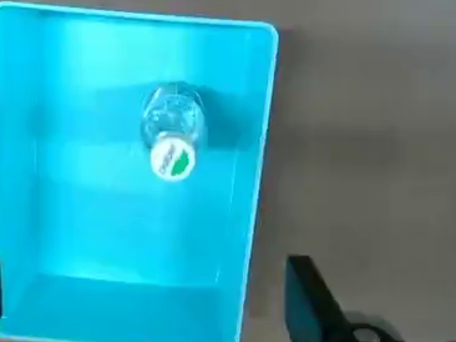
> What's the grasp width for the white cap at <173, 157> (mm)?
31 mm.
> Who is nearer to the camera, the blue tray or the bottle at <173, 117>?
The bottle.
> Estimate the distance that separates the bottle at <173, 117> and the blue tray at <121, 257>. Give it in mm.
234 mm.
